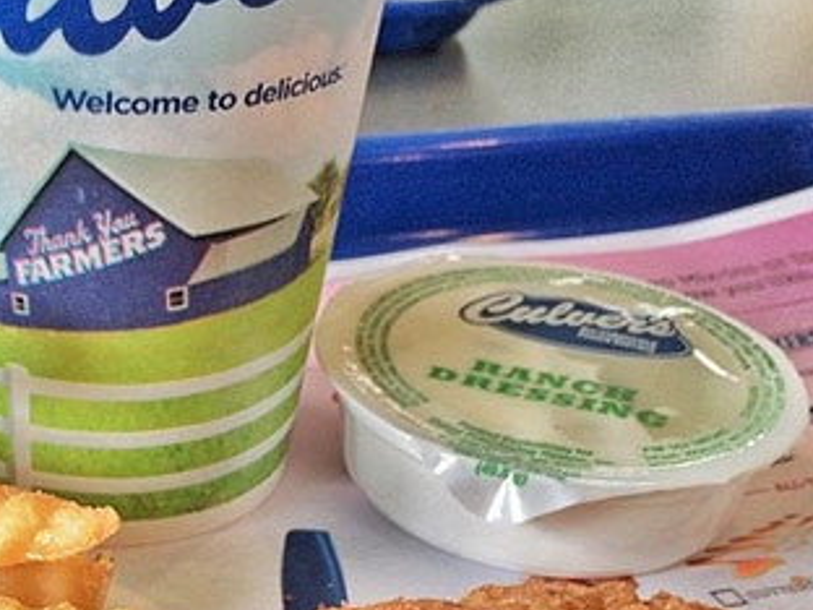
the clear plastic lid on dressing cup depth value - 33.6 cm.
the culver's logo on dressing lid at pixel (579, 324) camera distance - 35.5 cm.
farther from lens, the spot at (19, 512) or the spot at (637, 254) - The spot at (637, 254).
sensor-to-spot at (311, 69) distance - 29.8 cm.
the spot at (128, 452) z-depth - 32.8 cm.
the culver's logo on dressing lid at pixel (579, 324) ↔ the clear plastic lid on dressing cup at pixel (551, 410) distance - 2.4 cm.
